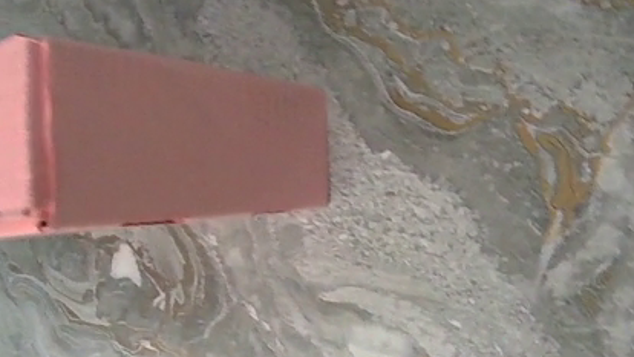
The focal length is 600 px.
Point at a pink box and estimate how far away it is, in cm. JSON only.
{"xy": [32, 135], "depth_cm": 12.5}
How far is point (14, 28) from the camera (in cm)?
31.3
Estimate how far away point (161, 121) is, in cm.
15.0
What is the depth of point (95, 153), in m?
0.135
